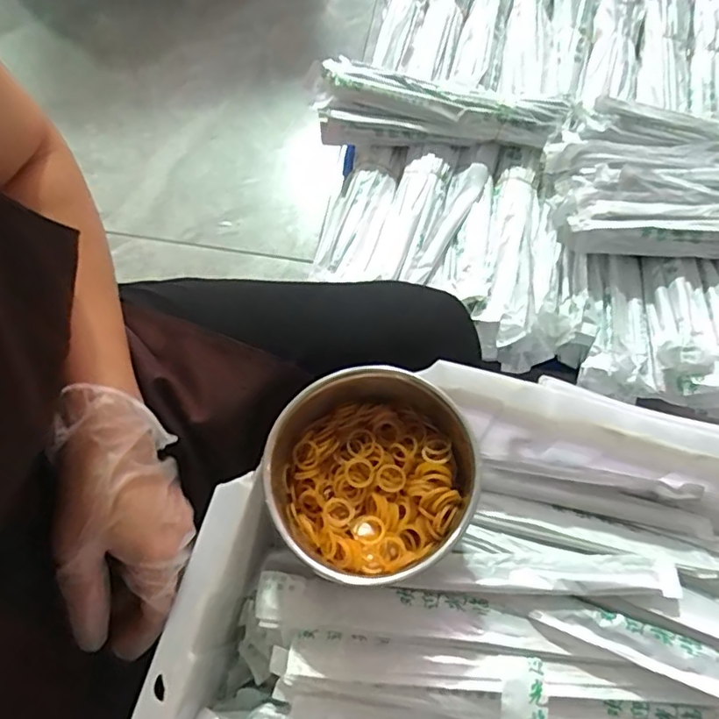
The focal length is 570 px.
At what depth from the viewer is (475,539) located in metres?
0.404

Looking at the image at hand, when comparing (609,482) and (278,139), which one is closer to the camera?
(609,482)

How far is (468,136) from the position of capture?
2.149 ft

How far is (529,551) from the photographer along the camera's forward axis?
0.395 metres

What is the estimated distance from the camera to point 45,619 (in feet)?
1.047

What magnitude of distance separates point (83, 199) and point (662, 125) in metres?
0.584

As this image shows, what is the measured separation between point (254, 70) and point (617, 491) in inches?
39.08

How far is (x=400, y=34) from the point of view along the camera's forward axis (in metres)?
0.737

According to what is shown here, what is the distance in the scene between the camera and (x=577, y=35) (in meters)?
0.730

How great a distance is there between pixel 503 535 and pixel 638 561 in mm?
87

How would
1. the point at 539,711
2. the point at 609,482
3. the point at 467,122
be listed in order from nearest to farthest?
the point at 539,711 → the point at 609,482 → the point at 467,122

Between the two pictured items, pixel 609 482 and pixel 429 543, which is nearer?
pixel 429 543

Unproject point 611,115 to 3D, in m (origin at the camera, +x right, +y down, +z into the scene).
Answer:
(0.270, -0.262, 0.615)

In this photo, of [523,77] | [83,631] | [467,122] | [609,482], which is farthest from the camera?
[523,77]

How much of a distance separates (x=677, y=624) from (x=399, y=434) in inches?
8.31

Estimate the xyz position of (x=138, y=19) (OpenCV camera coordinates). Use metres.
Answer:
(-0.452, -0.693, 1.171)

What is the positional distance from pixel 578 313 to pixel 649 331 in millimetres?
72

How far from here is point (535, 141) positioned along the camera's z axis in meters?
0.644

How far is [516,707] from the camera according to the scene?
1.163 feet

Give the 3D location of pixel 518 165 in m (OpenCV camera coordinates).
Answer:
(0.184, -0.224, 0.662)

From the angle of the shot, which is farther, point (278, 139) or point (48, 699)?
point (278, 139)

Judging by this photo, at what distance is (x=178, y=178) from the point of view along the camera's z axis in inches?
39.40

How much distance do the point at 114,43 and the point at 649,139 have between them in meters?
1.050
